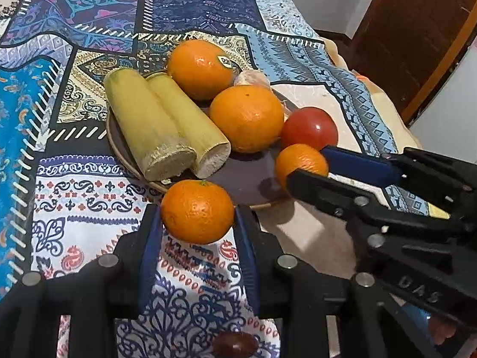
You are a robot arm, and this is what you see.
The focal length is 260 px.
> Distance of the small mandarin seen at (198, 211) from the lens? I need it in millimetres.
107
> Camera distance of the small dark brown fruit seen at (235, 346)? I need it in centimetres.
12.3
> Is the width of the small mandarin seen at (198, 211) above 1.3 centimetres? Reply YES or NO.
YES
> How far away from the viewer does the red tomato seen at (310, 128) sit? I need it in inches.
7.6
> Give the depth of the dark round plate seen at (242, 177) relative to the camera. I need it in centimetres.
20.7
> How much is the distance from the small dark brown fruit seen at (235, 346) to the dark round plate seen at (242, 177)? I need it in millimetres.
127
